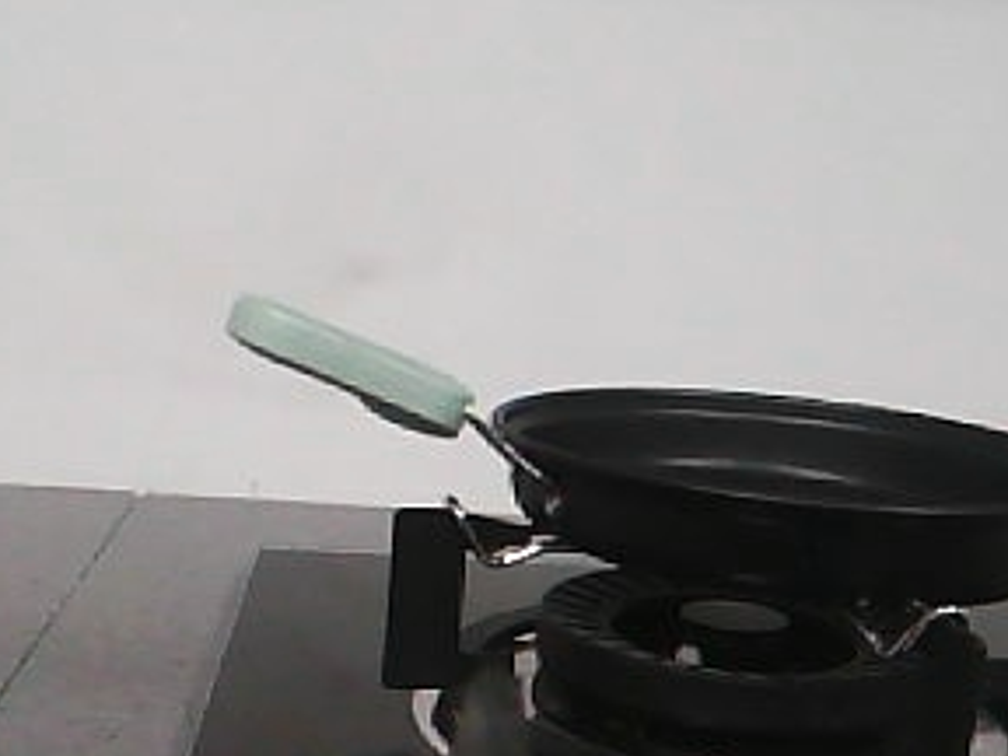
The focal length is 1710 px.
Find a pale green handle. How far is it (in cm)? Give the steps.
Pixel: (344, 358)
Opposite edges: (233, 304), (471, 423)
Size in the image = √((471 - 233)² + (423 - 304)²) = 266 px
Physical size ≈ 6.6 cm
Depth = focal length × physical size / size in the image = 1710 × 6.6 / 266 = 42.4 cm
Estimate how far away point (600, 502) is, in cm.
41.4
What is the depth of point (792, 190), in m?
0.72
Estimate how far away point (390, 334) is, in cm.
73.2
